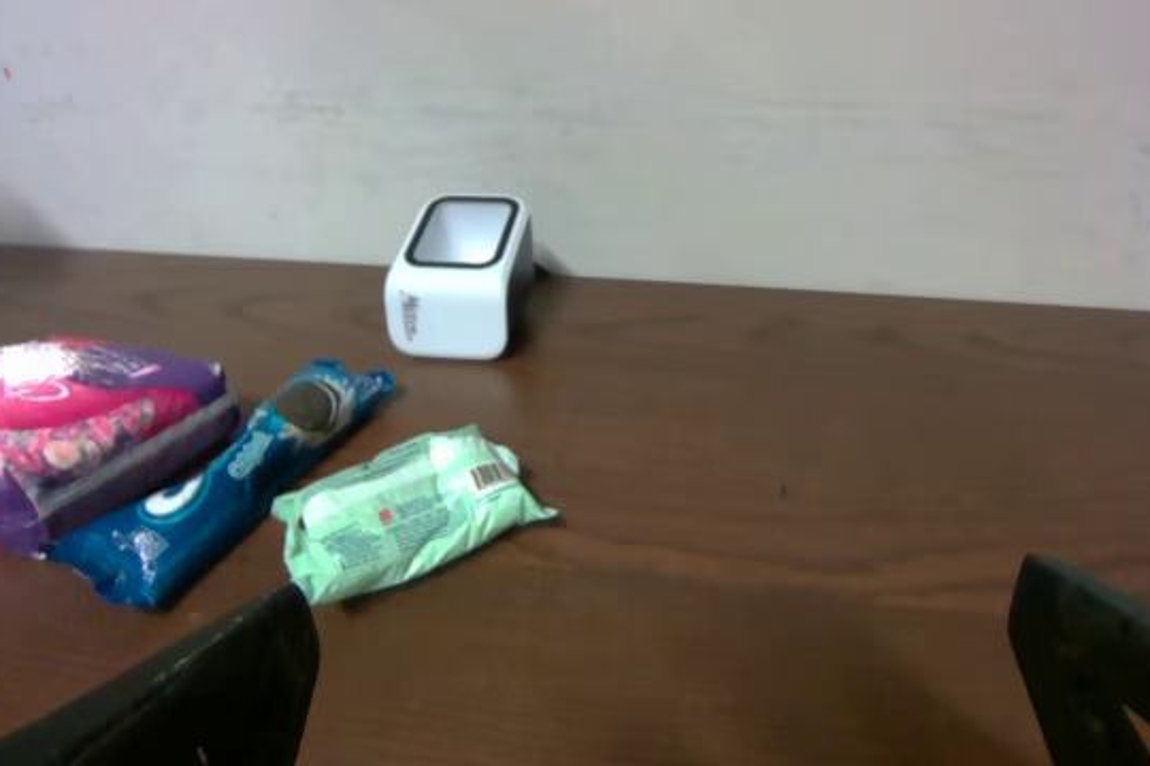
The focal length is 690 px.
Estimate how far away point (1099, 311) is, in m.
0.56
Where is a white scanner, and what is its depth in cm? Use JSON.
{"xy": [461, 275], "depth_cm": 47.1}
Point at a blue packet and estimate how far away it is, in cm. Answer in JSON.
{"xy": [148, 550], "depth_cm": 30.3}
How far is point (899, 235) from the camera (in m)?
0.56
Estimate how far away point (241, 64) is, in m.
0.58
